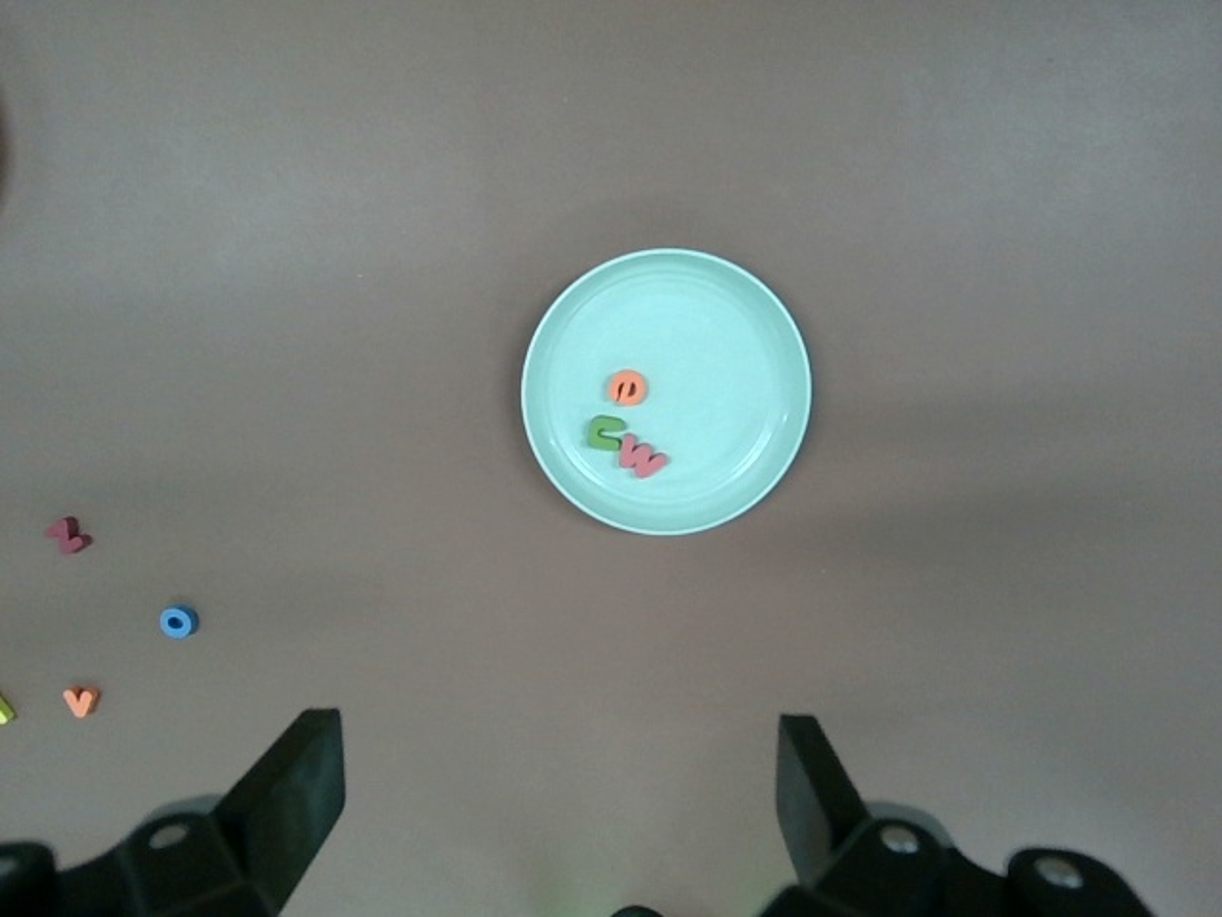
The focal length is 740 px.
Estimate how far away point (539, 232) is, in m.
0.507
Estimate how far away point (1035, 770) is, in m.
0.601
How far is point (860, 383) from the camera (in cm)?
52.8
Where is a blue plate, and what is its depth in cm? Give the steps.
Location: (680, 316)
Endpoints: (522, 391), (810, 391)
Span in the image = 810 - 522 = 288 px
Real span ≈ 19.8 cm
Depth = focal length × real span / span in the image = 740 × 19.8 / 288 = 50.9 cm
